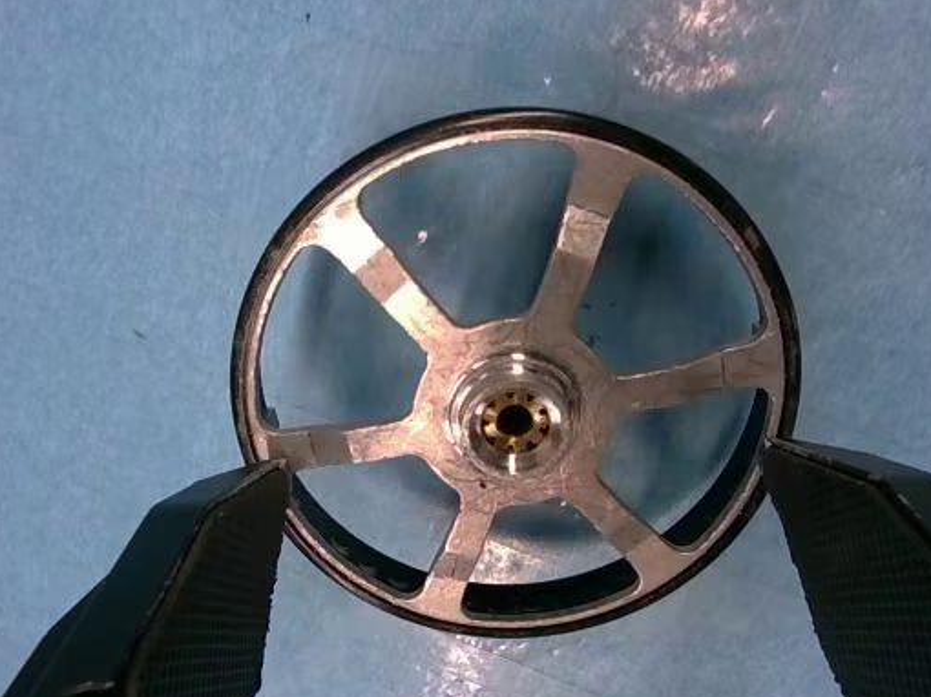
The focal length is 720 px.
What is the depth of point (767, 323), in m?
0.097
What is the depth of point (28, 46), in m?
0.127
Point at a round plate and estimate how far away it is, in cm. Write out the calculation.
Location: (515, 416)
Endpoints: (232, 374), (798, 374)
Apparent size = 798 − 232 = 566 px
True size ≈ 8.0 cm
Depth = focal length × true size / apparent size = 720 × 8.0 / 566 = 10.2 cm
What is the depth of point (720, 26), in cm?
10.7
